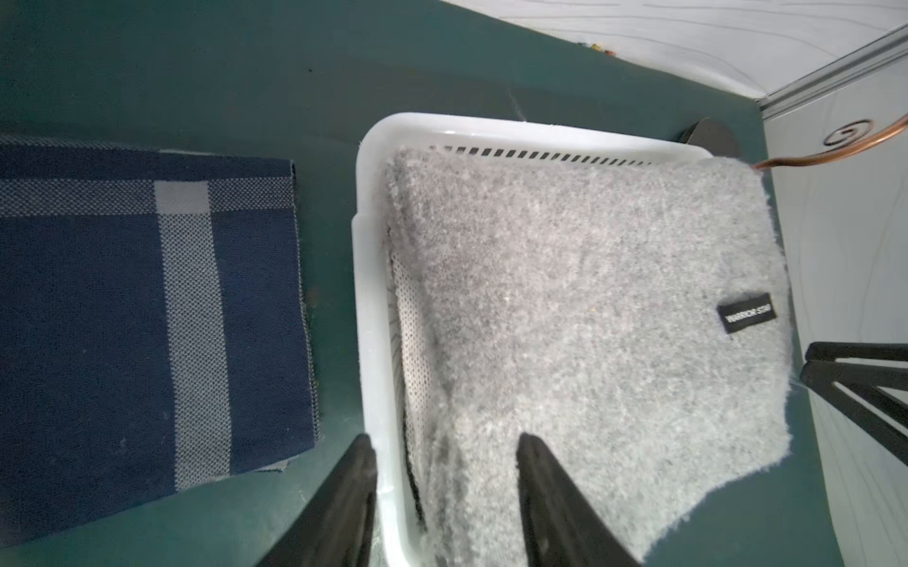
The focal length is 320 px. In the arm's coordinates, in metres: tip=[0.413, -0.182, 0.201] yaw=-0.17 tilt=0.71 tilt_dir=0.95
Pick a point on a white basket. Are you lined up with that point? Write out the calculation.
White basket: at (487, 138)
Where the gripper would land if lowered vertically: (395, 401)
Error right in the picture ≈ 0.060 m
Error up in the picture ≈ 0.159 m
Picture right, in the arm's axes = (cos(yaw), sin(yaw)) = (cos(-0.17), sin(-0.17)) = (0.986, -0.169)
Picture up, in the arm's axes = (-sin(yaw), cos(yaw)) = (0.169, 0.986)
Move = error right × picture right + error up × picture up = 0.060 × (0.986, -0.169) + 0.159 × (0.169, 0.986) = (0.086, 0.147) m
Target = tip + move = (0.413, -0.182) + (0.086, 0.147) = (0.499, -0.035) m
Length of the move = √(0.086² + 0.147²) = 0.170 m
Lined up (within 0.02 m)? 0.170 ≥ 0.02, so no
